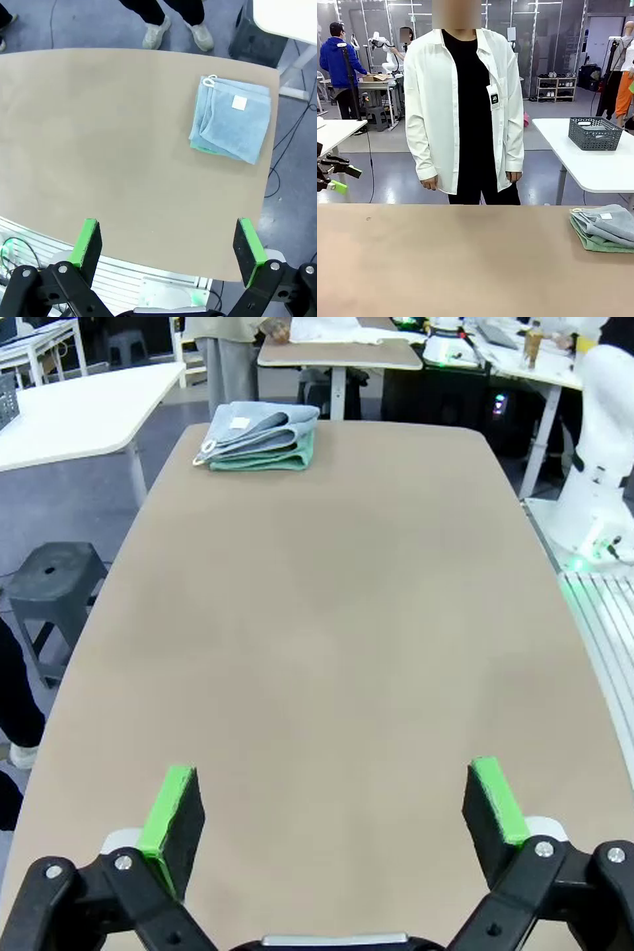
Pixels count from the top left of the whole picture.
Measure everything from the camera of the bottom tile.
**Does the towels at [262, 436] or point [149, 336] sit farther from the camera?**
point [149, 336]

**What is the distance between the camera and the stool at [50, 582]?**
approx. 129.6 centimetres

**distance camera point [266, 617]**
approx. 54.0 centimetres

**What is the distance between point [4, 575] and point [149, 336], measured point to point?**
approx. 248.6 centimetres

